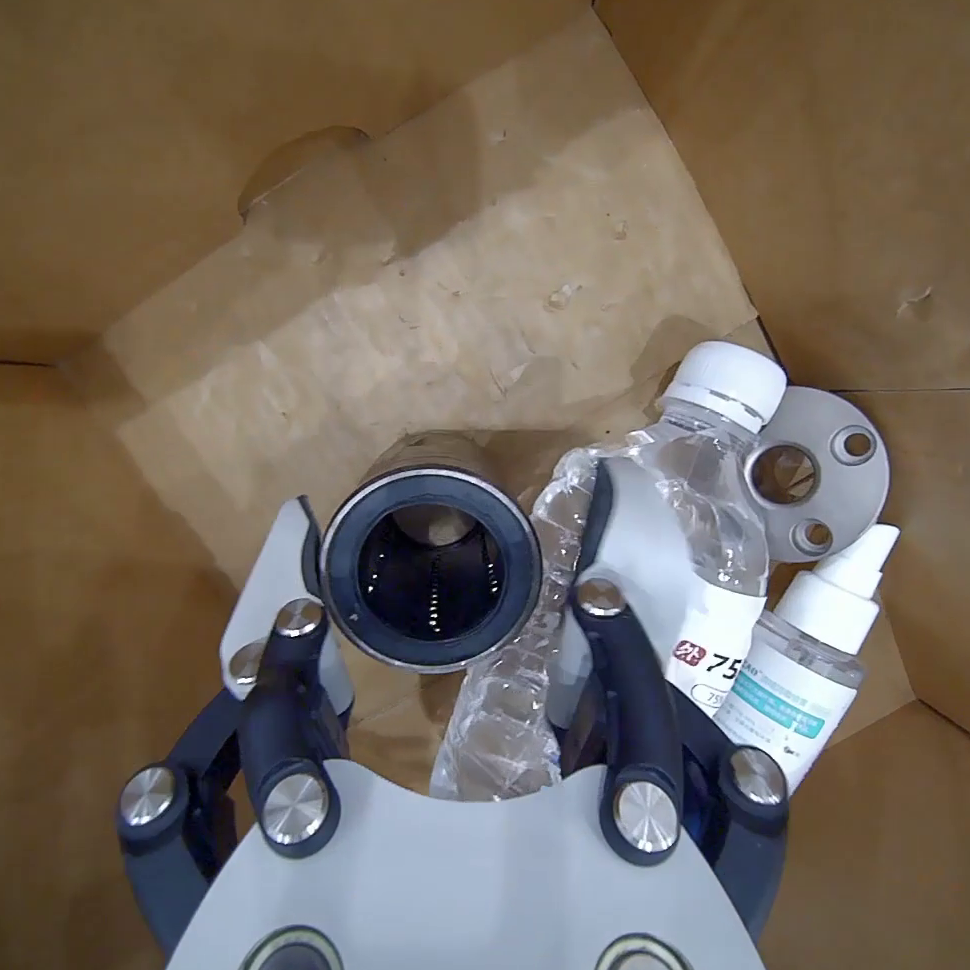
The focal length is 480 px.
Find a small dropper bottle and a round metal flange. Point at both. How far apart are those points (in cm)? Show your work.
Small dropper bottle: pixel (812, 662), depth: about 15.1 cm
Round metal flange: pixel (827, 471), depth: about 14.2 cm
Offset across the image: about 6.2 cm
Depth offset = 15.1 - 14.2 = 0.9 cm
Total distance = sqrt(offset across the image^2 + depth offset^2) = sqrt(6.2^2 + 0.9^2) = 6.3 cm
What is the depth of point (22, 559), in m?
0.123
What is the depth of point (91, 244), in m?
0.133
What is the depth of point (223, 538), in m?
0.178
